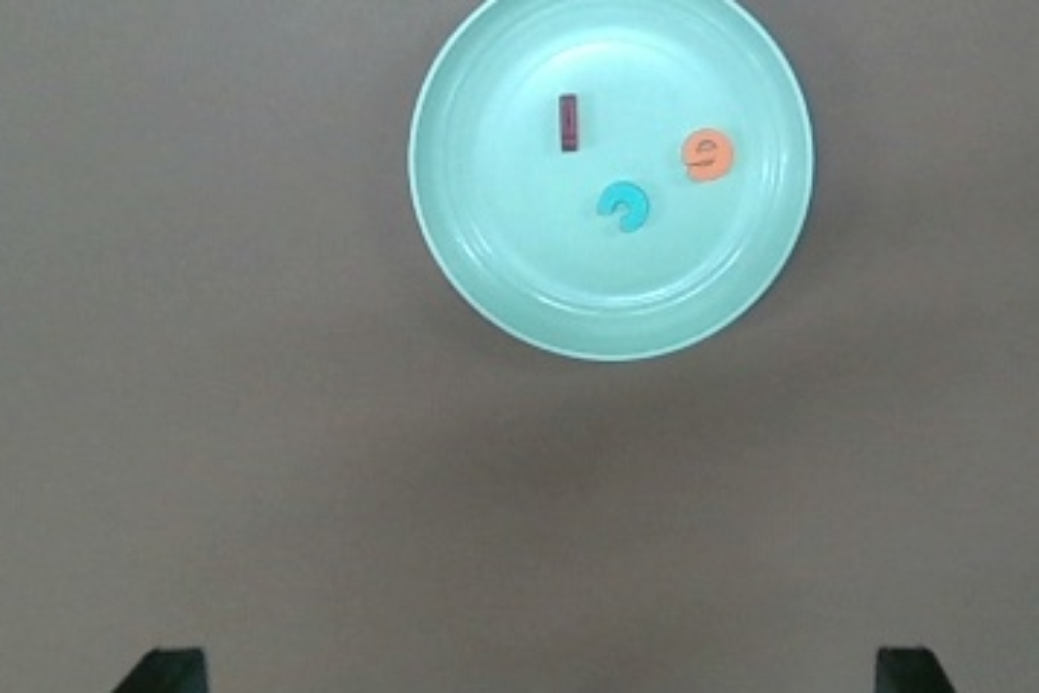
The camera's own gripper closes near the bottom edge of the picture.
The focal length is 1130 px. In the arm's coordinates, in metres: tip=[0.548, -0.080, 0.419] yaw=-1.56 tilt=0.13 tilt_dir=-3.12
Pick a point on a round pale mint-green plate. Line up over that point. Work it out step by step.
Round pale mint-green plate: pixel (662, 59)
Going straight down, the gripper lands at: (595, 189)
Error right in the image ≈ 0.034 m
Error up in the image ≈ 0.065 m
Image right, in the arm's axes = (cos(yaw), sin(yaw)) = (cos(-1.56), sin(-1.56)) = (0.011, -1.000)
Image up, in the arm's axes = (-sin(yaw), cos(yaw)) = (1.000, 0.011)
Move = error right * image right + error up * image up = 0.034 * (0.011, -1.000) + 0.065 * (1.000, 0.011) = (0.065, -0.033) m
Goal = tip + move = (0.548, -0.080) + (0.065, -0.033) = (0.613, -0.113) m
Distance to move = sqrt(0.065^2 + (-0.033)^2) = 0.073 m
Lined up before moving (within 0.02 m)? 0.073 >= 0.02, so no
